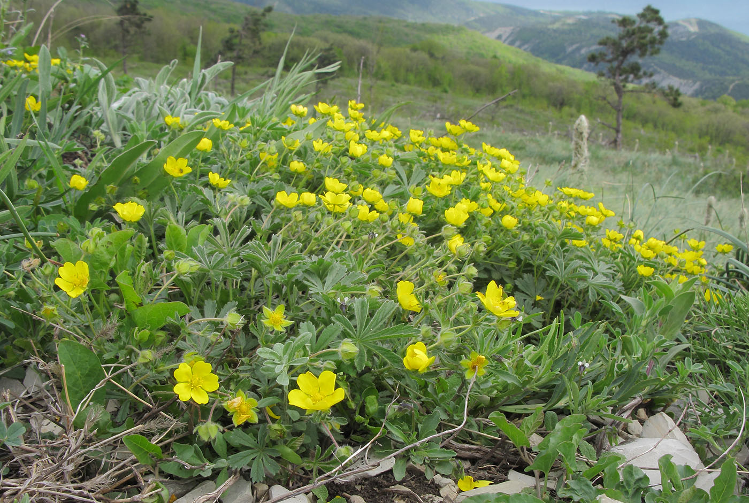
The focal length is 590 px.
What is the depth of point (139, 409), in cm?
25.3
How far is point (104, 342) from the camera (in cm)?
25.9
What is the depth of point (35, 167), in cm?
37.2
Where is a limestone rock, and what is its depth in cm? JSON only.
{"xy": [662, 429], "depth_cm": 30.2}
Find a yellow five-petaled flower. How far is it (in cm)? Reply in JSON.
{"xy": [316, 392], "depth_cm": 23.0}
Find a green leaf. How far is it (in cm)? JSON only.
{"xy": [81, 372], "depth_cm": 24.7}
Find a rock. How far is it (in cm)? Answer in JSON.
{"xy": [656, 454], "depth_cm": 27.9}
